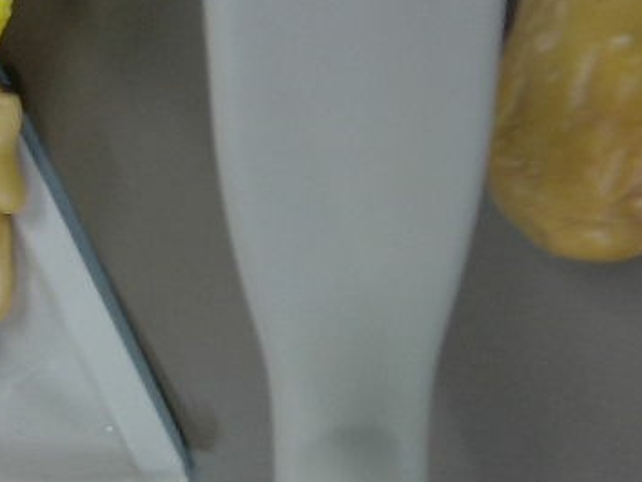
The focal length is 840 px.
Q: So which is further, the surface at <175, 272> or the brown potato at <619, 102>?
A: Of the surface at <175, 272> and the brown potato at <619, 102>, the one farther from the camera is the surface at <175, 272>.
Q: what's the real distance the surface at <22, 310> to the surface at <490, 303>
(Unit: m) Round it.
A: The straight-line distance between the surface at <22, 310> and the surface at <490, 303> is 0.20 m.
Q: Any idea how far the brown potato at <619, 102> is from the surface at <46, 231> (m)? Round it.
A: The brown potato at <619, 102> and the surface at <46, 231> sit about 0.23 m from each other.
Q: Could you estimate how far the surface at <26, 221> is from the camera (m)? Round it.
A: As far as I can tell, the surface at <26, 221> is 0.33 m from the camera.
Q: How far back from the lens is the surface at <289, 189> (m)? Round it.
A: The surface at <289, 189> lies at roughly 0.12 m from the camera.
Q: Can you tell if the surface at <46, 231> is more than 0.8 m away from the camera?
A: nope
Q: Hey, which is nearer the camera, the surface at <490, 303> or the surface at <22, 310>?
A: Of the surface at <22, 310> and the surface at <490, 303>, the one nearer the lens is the surface at <490, 303>.
